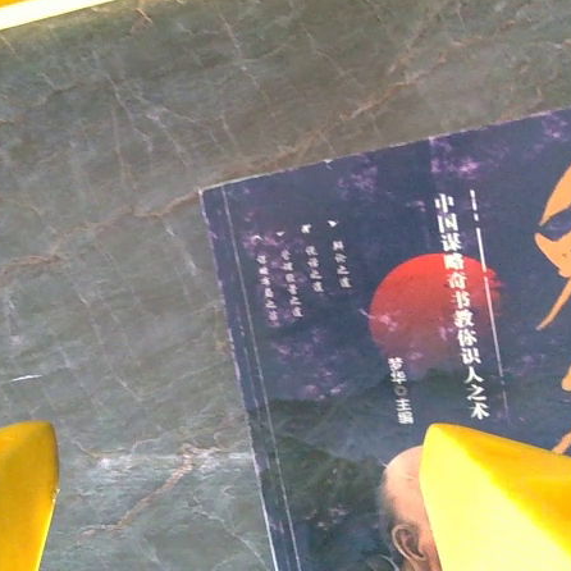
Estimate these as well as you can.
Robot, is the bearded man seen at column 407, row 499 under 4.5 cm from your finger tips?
No.
